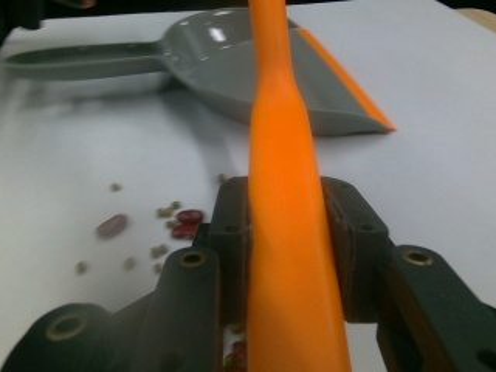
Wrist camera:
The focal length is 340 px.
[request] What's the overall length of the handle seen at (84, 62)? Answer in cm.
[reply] 10.1 cm
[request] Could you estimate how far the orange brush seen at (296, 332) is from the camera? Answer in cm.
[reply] 6.8 cm
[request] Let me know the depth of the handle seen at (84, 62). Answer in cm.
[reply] 22.7 cm
